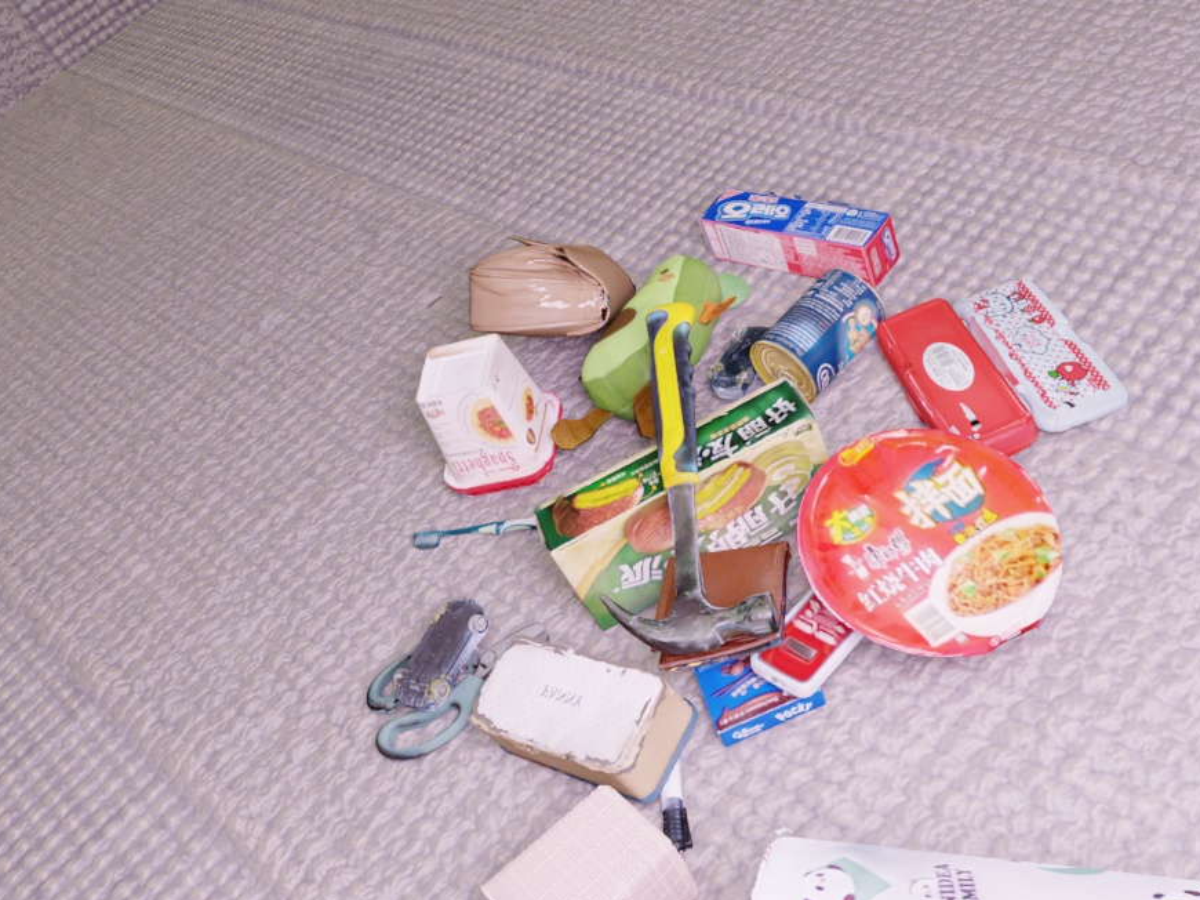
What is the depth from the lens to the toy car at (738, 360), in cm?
120.4
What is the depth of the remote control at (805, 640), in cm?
96.0
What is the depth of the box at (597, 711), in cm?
96.5
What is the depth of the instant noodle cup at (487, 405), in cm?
121.0
